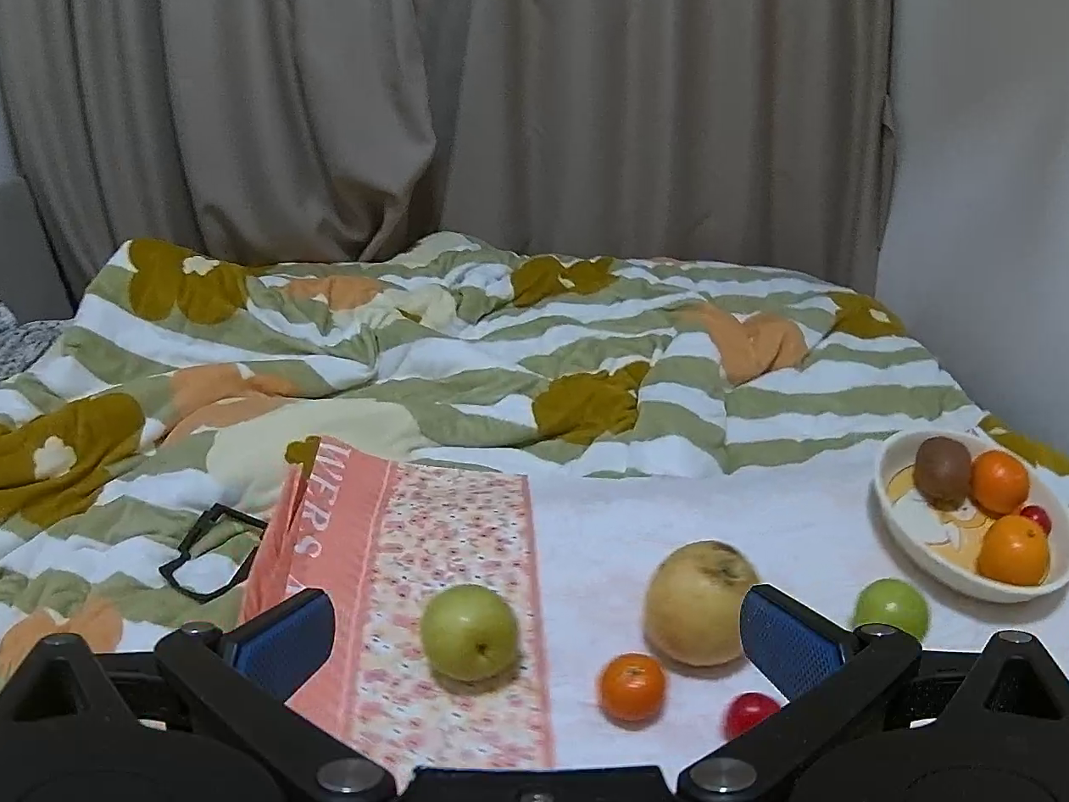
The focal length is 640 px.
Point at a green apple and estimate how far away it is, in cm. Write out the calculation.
Pixel: (470, 632)
Endpoints: (420, 640), (519, 633)
Apparent span = sqrt((519 - 420)**2 + (640 - 633)**2) = 99 px
Real span ~ 5.3 cm
Depth = focal length * real span / apparent span = 640 * 5.3 / 99 = 34.3 cm
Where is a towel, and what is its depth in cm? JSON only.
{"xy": [707, 512], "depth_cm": 45.4}
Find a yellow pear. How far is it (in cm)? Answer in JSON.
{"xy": [698, 603], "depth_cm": 32.1}
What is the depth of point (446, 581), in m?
0.399
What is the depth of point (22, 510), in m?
0.653
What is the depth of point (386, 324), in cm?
101.3
